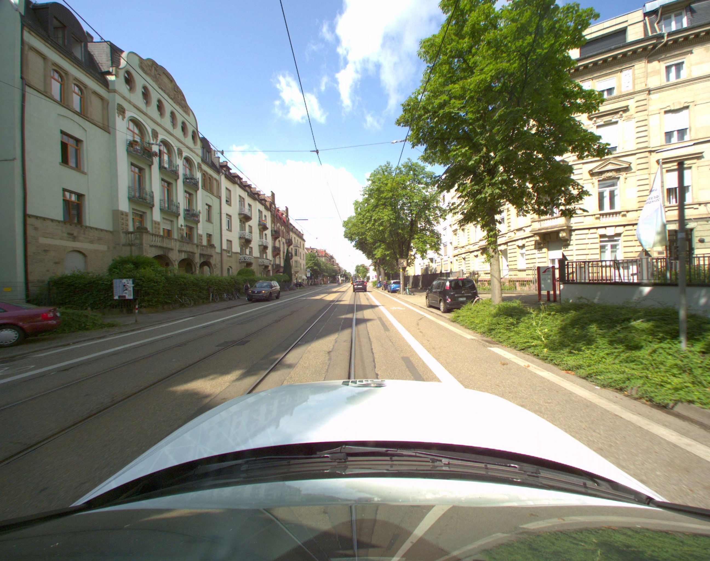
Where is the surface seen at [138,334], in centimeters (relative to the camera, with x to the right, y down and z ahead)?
(-744, 185, 894)

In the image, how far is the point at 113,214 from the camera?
61.7 feet

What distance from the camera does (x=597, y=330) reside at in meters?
4.71

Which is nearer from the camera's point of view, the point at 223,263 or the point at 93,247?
the point at 93,247

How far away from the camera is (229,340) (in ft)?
23.6

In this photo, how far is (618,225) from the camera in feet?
59.5

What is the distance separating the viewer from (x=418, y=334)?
7.65m

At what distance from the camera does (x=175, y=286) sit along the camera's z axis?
1646 centimetres

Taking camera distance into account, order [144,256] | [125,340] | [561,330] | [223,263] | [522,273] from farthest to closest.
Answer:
[223,263] → [522,273] → [144,256] → [125,340] → [561,330]

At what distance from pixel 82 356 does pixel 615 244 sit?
2760 centimetres

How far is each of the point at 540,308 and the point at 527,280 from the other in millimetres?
18606

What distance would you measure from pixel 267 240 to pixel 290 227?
20627 mm

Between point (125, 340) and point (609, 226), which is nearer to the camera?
point (125, 340)

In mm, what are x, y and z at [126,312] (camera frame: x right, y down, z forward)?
(-12236, 1733, 13912)

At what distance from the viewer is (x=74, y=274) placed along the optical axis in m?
14.4

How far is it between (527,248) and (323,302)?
17.7m

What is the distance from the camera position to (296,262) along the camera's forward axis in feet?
244

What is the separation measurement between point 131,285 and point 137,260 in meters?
2.55

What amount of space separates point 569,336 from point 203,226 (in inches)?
1335

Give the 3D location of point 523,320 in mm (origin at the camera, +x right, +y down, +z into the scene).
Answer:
(4123, 1040, 6679)

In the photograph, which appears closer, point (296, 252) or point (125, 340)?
point (125, 340)

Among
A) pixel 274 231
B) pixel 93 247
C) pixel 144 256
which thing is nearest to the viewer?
pixel 144 256

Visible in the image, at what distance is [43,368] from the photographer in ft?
17.3
